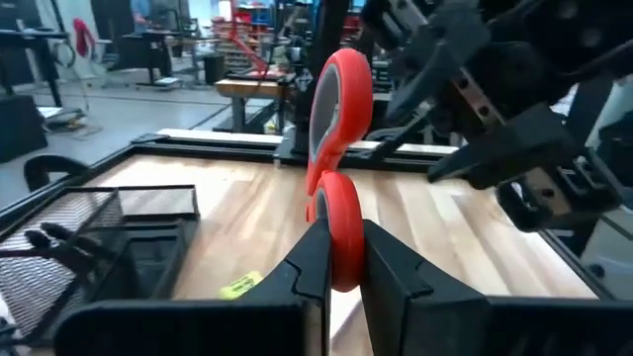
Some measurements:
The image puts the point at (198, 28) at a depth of 5.09 m.
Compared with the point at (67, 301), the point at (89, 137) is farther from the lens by 2.93 m.
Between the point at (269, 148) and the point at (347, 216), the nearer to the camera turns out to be the point at (347, 216).
